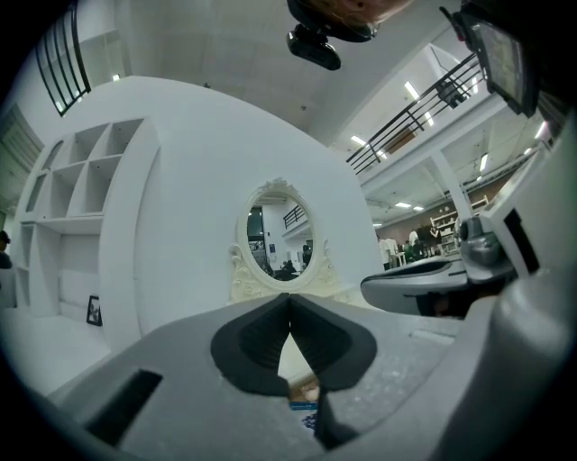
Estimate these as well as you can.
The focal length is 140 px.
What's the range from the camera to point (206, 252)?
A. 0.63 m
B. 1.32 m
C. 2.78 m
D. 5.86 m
A.
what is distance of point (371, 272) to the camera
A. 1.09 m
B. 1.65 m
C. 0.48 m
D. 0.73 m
A.
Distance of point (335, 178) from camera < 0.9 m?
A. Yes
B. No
B.
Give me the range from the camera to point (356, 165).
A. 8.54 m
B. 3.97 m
B.
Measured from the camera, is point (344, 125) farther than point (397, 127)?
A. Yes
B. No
A.
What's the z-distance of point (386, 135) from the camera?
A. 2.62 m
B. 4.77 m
A.
